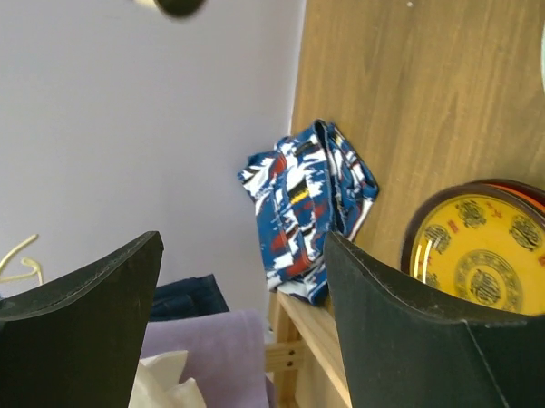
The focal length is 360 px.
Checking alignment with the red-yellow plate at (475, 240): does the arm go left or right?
right
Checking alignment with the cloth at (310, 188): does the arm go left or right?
right
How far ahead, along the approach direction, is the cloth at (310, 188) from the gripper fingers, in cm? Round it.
about 26 cm
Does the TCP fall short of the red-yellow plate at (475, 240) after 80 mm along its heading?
no
